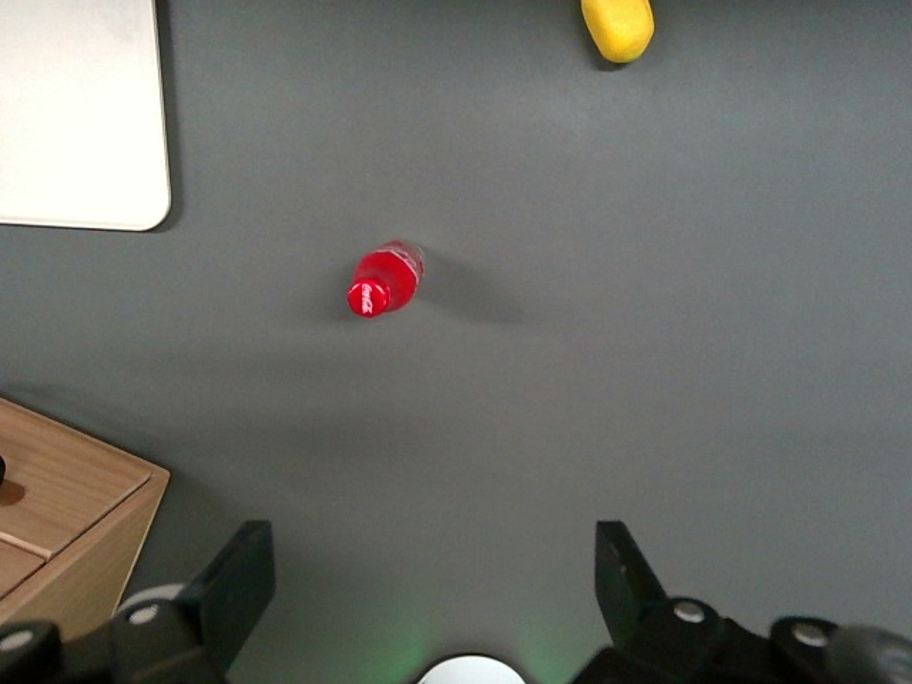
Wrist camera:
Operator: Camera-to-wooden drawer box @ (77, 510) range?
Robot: 50.5 cm.
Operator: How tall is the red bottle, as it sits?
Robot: 18.8 cm.
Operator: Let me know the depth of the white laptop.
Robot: 52.8 cm.
